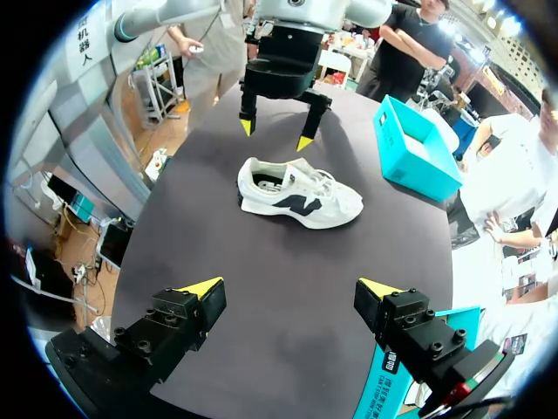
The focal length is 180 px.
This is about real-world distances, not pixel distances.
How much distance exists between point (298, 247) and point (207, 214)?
8.69 inches

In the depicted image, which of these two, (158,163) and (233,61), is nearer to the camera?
(233,61)

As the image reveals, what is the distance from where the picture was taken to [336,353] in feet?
1.003

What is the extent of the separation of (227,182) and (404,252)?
50.7cm

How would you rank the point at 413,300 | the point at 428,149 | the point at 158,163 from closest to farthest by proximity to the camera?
the point at 413,300
the point at 428,149
the point at 158,163

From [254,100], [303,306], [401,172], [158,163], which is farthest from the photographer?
[158,163]

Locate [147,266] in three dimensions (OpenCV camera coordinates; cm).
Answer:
(-32.9, 11.9, 31.4)

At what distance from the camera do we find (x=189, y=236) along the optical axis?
1.199 ft

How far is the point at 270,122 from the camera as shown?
0.559 m

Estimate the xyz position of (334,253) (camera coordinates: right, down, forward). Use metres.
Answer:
(0.098, 0.088, 0.404)

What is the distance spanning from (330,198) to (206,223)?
280 mm

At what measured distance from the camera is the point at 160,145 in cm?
135.2

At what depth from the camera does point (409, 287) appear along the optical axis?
1.282 feet

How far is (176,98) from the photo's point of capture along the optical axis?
1566mm

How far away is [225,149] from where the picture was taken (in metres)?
0.481

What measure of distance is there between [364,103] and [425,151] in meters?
0.389

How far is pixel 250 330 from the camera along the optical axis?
307 mm

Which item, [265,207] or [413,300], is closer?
[413,300]

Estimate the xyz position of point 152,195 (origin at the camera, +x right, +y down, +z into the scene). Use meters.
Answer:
(-0.372, -0.052, 0.386)

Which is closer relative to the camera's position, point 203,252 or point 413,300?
point 413,300

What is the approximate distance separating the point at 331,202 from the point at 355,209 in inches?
2.60

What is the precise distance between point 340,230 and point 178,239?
38.1cm

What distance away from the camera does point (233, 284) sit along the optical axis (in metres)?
0.342
